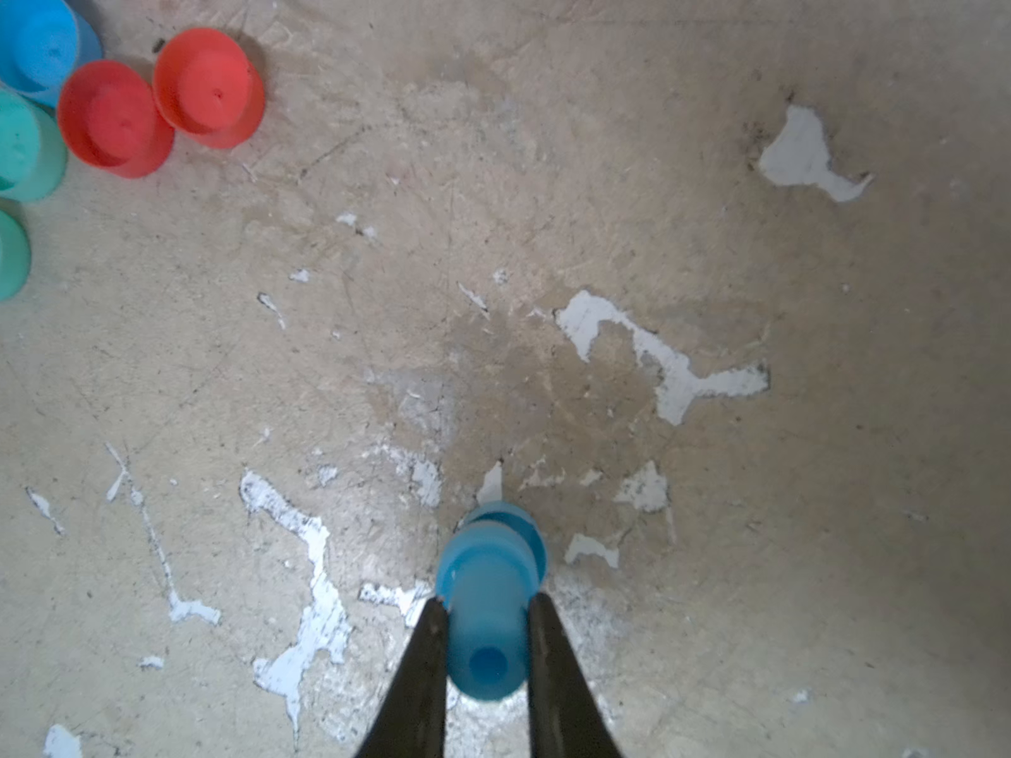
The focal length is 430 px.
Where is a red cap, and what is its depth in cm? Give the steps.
Location: (115, 132)
Edge pixels: (68, 147), (152, 98)
Apparent size = sqrt((152 - 68)**2 + (147 - 98)**2) = 97 px
Actual size ~ 2.6 cm
Depth = focal length * actual size / apparent size = 430 * 2.6 / 97 = 11.5 cm
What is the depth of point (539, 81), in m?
0.119
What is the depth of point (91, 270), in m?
0.123
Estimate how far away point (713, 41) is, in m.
0.118
